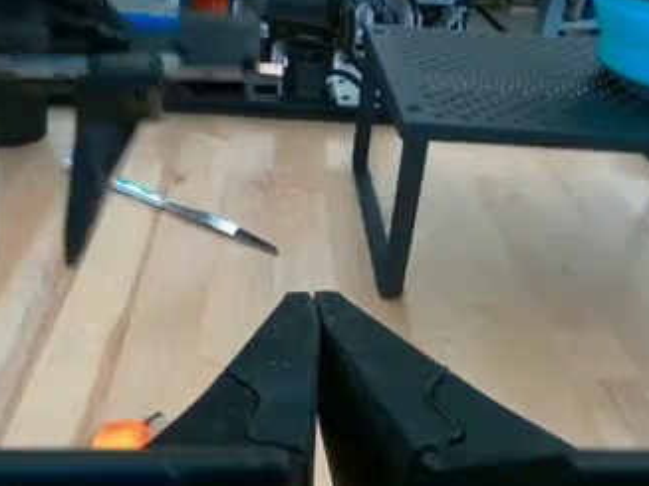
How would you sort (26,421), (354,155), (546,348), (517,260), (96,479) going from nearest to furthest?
1. (96,479)
2. (26,421)
3. (546,348)
4. (517,260)
5. (354,155)

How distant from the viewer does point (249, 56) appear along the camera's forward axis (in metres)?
0.241

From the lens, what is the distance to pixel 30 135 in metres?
0.596

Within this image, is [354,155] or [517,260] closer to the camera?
[517,260]

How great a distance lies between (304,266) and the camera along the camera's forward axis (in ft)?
1.598

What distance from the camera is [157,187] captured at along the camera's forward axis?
0.557 meters

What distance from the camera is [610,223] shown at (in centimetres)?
59.3

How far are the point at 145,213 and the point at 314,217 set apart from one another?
0.142m

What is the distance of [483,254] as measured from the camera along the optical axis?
1.732 feet

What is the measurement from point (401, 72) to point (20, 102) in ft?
1.170

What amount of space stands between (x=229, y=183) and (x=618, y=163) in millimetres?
408

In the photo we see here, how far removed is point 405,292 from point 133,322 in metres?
0.193

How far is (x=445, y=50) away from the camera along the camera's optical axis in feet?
1.701

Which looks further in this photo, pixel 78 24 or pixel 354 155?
pixel 354 155

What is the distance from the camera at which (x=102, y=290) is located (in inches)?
17.07

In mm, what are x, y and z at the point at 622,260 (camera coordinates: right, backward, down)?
(234, -543, 13)

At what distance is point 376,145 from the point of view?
26.65 inches

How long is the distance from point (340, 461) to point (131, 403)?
0.985 feet

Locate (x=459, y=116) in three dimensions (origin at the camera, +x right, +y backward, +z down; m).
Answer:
(0.081, -0.404, -0.079)

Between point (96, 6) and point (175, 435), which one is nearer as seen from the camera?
point (175, 435)

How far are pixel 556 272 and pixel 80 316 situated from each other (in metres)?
0.355

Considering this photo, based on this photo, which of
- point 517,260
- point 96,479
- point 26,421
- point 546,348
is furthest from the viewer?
point 517,260

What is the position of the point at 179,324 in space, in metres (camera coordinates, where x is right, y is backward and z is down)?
(-0.096, -0.418, 0.053)
